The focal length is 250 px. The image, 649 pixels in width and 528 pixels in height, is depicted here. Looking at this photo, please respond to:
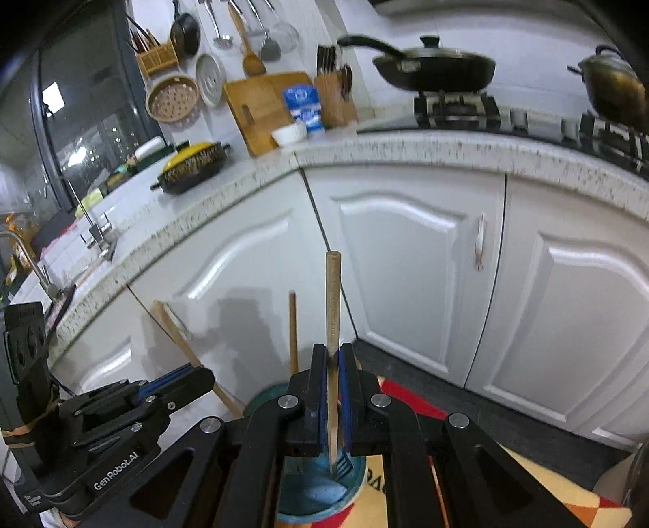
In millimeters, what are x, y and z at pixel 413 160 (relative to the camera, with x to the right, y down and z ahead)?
(135, -199, 336)

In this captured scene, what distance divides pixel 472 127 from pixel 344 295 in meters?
0.624

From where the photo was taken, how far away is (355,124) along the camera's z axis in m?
0.672

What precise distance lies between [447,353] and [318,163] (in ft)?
1.957

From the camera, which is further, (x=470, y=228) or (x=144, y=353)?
(x=144, y=353)

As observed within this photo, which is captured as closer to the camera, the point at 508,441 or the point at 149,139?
the point at 508,441

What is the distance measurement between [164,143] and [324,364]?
1.068 metres

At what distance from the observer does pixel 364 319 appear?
0.842 metres

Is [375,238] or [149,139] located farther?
[149,139]

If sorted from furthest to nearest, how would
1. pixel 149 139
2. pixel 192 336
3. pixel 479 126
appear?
pixel 149 139 → pixel 192 336 → pixel 479 126

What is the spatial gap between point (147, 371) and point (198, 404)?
17.8cm

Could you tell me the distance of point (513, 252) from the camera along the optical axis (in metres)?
0.329

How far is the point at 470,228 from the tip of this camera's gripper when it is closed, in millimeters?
364

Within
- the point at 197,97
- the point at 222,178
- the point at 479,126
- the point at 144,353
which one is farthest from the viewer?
the point at 197,97

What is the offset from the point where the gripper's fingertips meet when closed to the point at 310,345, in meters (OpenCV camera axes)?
(-0.053, 0.144, 0.652)

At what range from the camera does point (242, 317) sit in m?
0.568

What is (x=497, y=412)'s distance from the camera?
57.2 cm

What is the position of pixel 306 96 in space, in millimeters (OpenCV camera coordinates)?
(-68, -619, 633)

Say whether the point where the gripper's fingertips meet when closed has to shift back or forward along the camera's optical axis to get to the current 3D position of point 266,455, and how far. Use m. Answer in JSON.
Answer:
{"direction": "back", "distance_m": 0.074}

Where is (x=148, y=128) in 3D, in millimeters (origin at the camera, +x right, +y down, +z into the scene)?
(-767, -683, 699)

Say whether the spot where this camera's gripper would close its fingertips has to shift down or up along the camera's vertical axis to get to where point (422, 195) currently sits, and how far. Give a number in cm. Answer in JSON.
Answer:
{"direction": "up", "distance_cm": 19.7}

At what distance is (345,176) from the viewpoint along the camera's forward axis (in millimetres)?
481

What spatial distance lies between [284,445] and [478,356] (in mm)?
638

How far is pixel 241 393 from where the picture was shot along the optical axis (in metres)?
0.626

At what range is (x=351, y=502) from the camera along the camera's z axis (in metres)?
0.138

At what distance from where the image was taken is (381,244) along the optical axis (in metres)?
0.551

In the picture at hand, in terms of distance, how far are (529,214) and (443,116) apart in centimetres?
32.8
